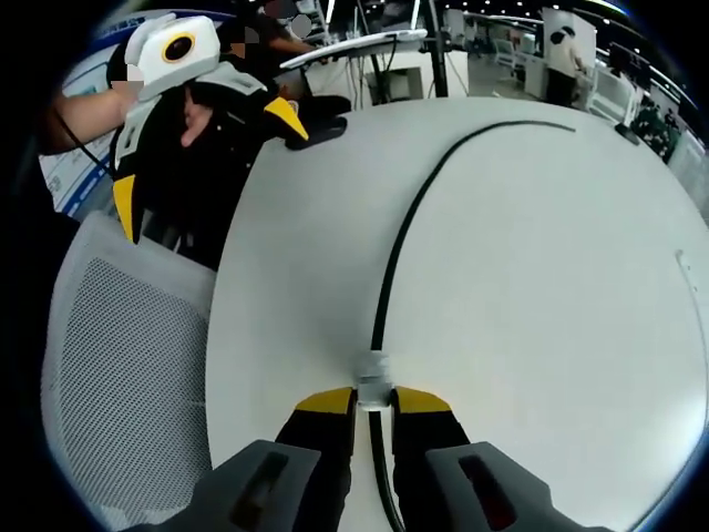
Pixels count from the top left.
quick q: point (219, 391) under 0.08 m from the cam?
no
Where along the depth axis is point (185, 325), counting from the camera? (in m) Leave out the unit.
0.193
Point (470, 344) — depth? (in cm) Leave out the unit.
12.8
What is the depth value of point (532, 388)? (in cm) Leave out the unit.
10.3
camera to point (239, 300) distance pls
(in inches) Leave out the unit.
7.1
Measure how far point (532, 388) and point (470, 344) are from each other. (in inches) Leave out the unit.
2.1
